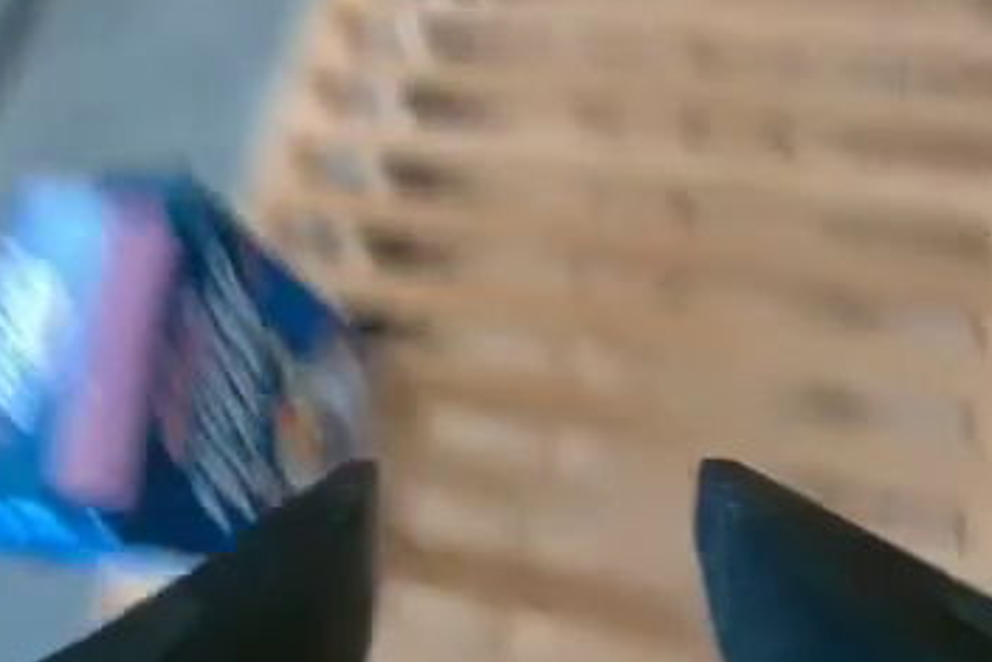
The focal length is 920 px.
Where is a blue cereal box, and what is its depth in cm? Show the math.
Location: (164, 398)
Edges: (155, 176), (155, 553)
Apparent span = 553 − 176 = 377 px
True span ≈ 7.0 cm
Depth = focal length × true span / apparent span = 920 × 7.0 / 377 = 17.1 cm
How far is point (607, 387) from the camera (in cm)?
26.4
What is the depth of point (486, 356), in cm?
27.5
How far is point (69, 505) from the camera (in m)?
0.15
